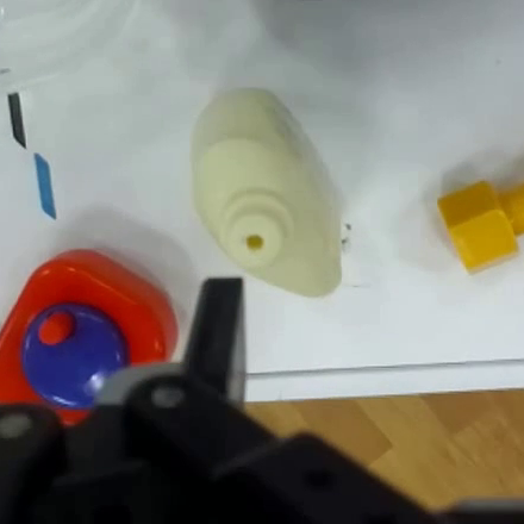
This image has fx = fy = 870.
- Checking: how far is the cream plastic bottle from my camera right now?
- 0.208 m
